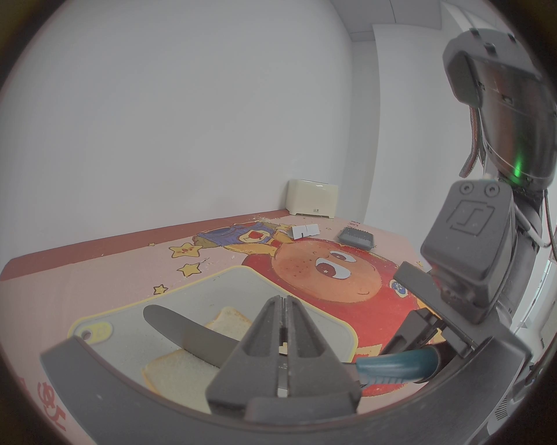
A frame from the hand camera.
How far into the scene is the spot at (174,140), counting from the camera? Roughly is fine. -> 306 mm.
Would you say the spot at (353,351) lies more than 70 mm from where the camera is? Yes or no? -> Yes.
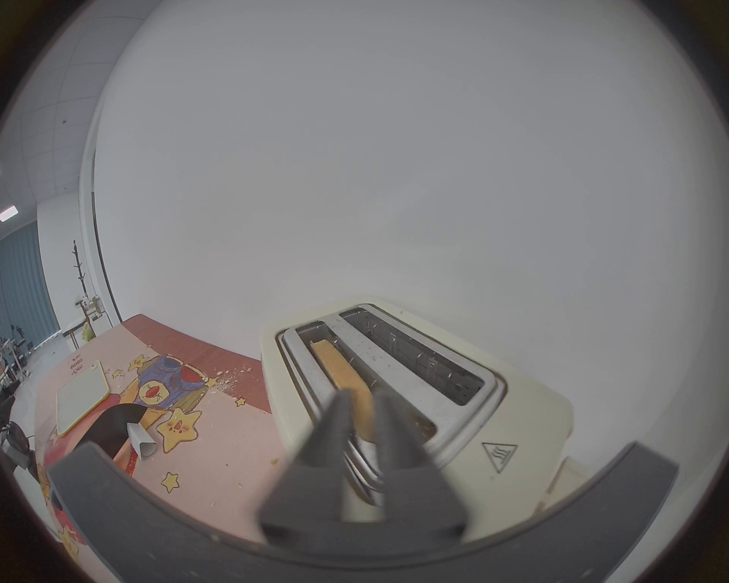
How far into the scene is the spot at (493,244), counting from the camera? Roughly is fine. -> 170 mm.
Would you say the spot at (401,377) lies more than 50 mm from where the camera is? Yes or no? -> Yes.
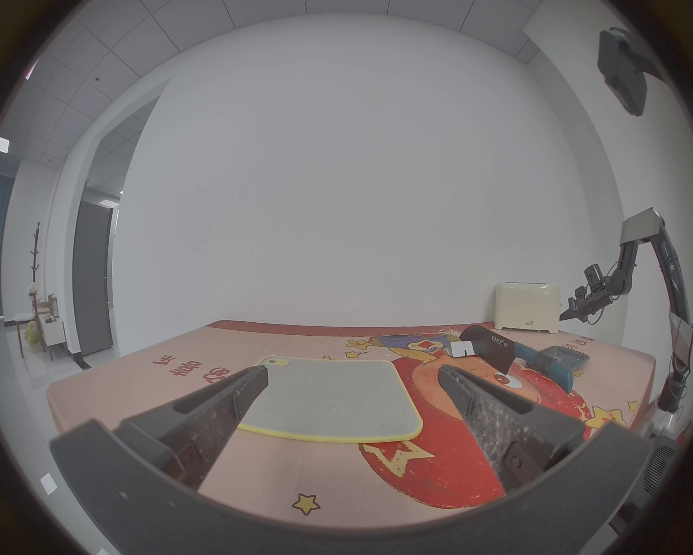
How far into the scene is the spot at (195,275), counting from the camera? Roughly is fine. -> 608 mm.
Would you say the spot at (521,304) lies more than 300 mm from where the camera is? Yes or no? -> Yes.
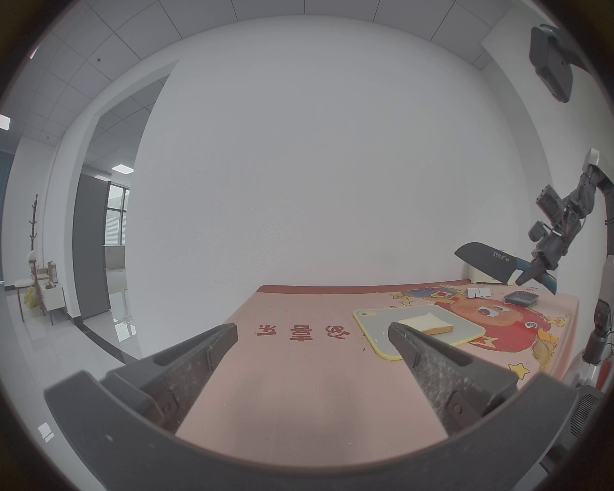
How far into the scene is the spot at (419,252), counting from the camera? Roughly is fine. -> 668 mm.
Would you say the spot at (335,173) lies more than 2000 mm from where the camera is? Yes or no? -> No.
